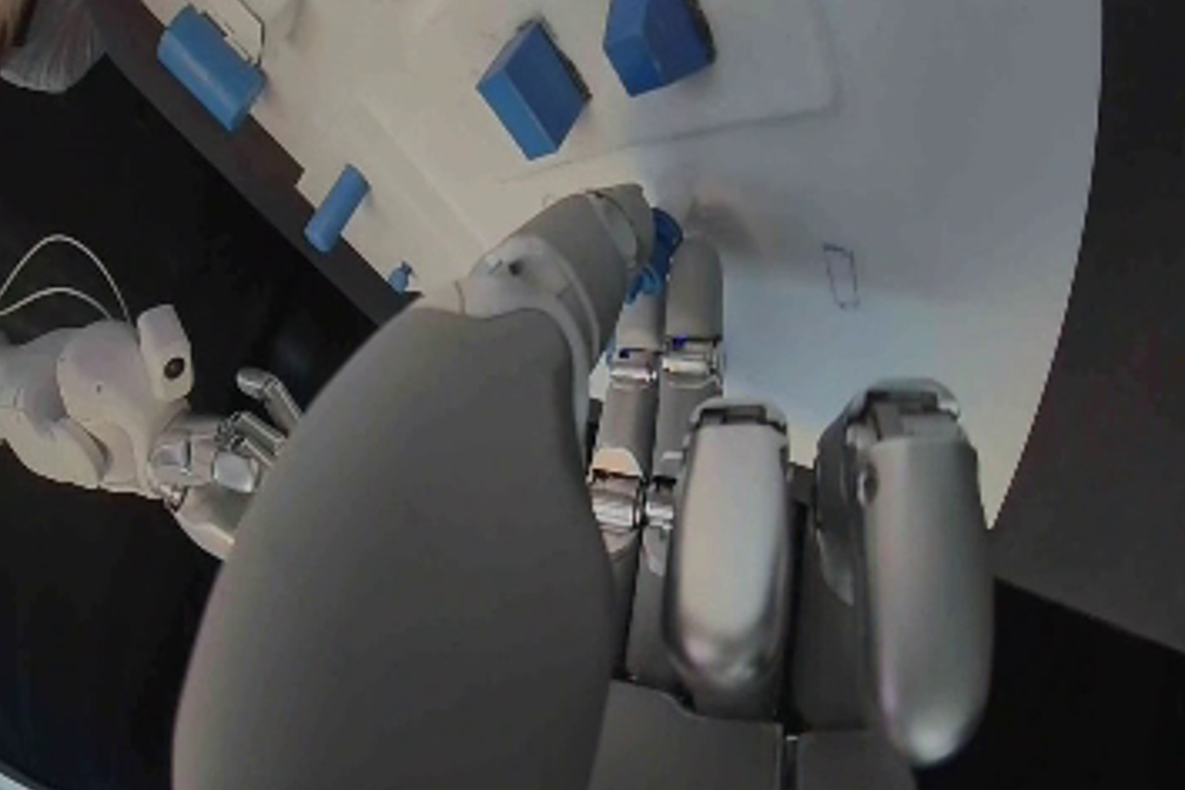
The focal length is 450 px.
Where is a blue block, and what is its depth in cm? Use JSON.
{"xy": [533, 92], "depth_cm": 9.7}
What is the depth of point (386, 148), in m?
0.193
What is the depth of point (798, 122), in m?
0.081
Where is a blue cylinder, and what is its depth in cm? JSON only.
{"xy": [323, 232], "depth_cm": 20.5}
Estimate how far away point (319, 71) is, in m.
0.180
